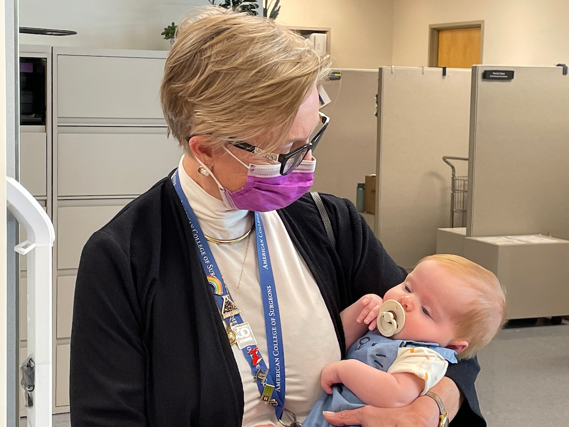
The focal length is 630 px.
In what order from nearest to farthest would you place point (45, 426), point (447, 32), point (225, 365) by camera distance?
point (45, 426)
point (225, 365)
point (447, 32)

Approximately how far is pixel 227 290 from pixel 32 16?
3.07 m

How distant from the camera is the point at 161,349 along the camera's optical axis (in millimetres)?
1083

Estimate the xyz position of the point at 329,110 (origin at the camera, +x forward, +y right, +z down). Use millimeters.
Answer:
(5234, 374, -857)

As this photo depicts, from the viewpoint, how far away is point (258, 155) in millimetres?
1176

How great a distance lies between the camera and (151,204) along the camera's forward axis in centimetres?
117

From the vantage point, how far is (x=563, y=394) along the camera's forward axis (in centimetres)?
339

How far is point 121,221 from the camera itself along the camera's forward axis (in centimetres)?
112

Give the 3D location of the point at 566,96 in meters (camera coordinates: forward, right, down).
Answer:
(4.58, 2.06, -0.86)

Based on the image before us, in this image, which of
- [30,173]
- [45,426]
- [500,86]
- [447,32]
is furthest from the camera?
[447,32]

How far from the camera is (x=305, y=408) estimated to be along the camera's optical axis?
4.04 ft

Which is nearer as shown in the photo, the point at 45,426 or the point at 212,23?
the point at 45,426

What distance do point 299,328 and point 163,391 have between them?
0.28 meters

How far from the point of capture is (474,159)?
14.6 feet

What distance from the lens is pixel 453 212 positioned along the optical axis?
5.25m

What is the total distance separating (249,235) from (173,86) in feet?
1.07

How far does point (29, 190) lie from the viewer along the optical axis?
3.06 meters

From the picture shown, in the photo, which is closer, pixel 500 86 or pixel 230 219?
pixel 230 219

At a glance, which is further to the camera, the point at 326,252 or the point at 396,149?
the point at 396,149

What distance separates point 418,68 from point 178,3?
2.01 m

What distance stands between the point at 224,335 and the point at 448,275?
553 millimetres

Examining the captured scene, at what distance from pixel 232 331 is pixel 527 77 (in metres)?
3.98

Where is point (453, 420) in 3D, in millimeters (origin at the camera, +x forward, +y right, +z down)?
(1260, 339, 415)
